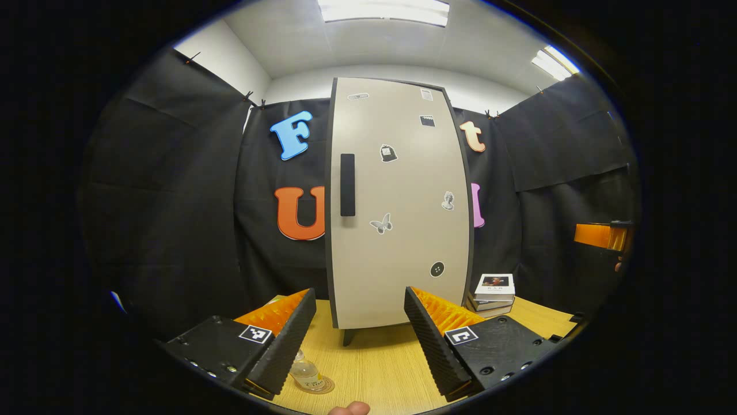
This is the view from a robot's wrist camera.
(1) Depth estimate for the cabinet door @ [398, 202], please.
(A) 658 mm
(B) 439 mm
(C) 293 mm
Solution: (B)
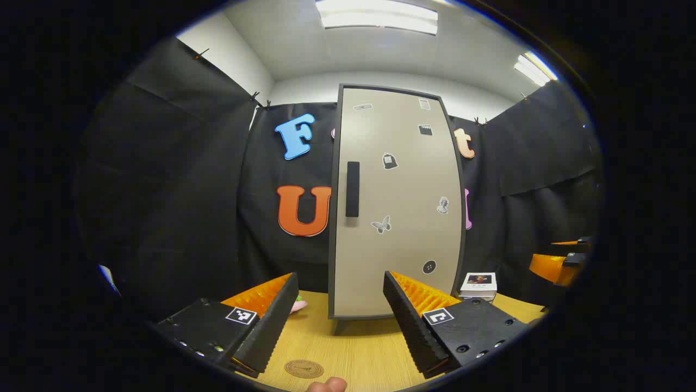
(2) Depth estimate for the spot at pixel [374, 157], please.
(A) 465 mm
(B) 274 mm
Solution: (A)
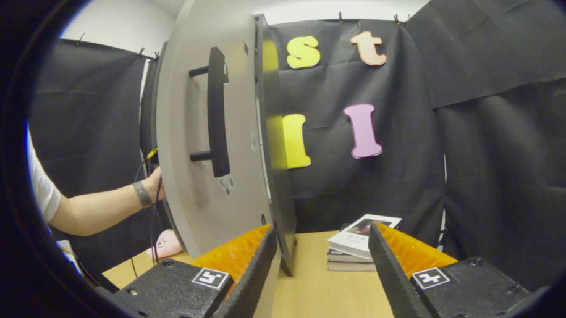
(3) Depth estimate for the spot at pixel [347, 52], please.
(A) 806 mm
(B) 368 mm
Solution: (A)
